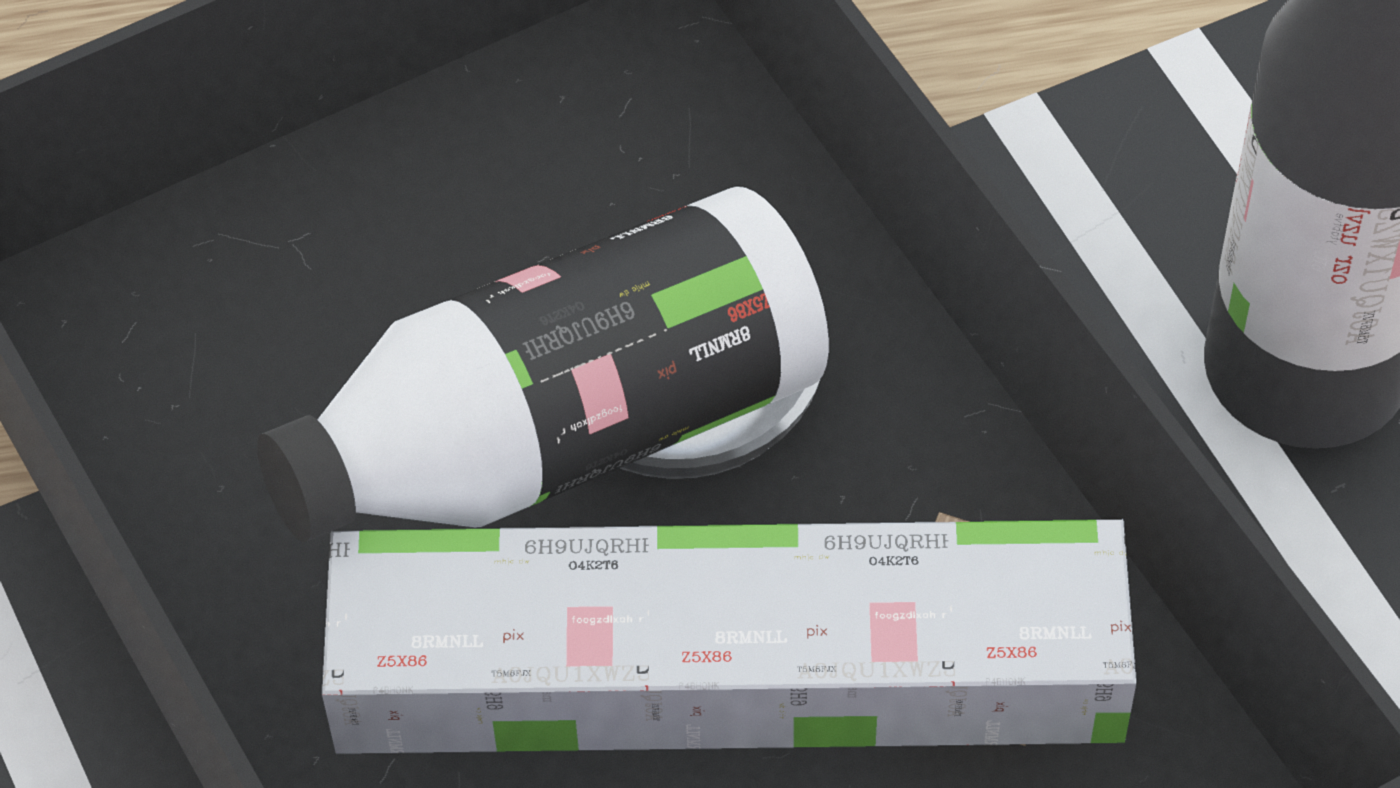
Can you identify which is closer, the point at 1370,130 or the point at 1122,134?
the point at 1370,130

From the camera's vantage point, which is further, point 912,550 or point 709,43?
point 709,43

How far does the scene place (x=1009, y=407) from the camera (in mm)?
1034

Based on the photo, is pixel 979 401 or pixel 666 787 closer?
pixel 666 787

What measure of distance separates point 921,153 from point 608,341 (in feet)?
0.439

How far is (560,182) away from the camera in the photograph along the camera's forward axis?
108.0 centimetres

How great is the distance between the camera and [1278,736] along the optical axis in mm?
964

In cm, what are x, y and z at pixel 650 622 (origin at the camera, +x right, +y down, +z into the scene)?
(-1.3, 5.8, 91.0)

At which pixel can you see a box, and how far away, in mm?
(728, 636), 907 mm

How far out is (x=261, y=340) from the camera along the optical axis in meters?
1.049

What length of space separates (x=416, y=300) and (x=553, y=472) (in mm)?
142

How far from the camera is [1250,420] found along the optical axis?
1028 mm

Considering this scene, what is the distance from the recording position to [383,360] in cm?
92.5

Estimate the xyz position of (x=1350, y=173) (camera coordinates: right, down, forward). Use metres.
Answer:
(0.167, -0.057, 0.921)

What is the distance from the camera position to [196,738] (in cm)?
93.5

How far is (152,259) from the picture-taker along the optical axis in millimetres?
1065

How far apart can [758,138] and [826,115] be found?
2.6cm

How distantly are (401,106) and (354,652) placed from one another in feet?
0.799
